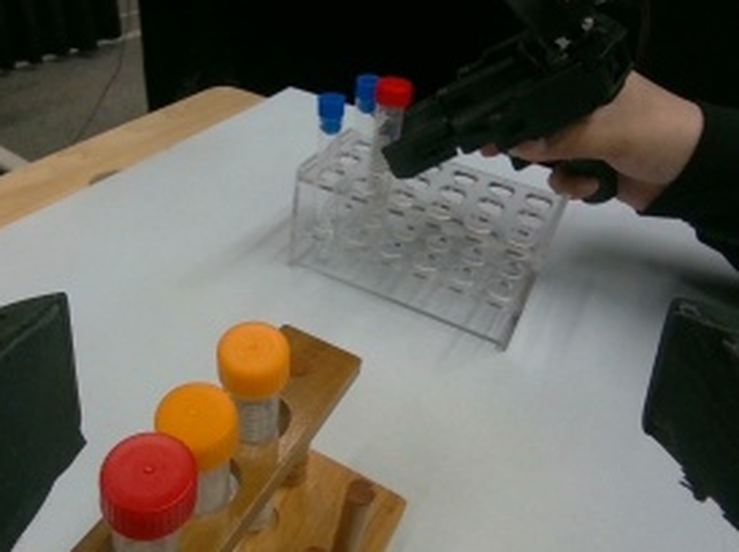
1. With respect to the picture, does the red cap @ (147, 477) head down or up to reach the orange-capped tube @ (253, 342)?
up
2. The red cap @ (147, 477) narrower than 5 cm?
Yep
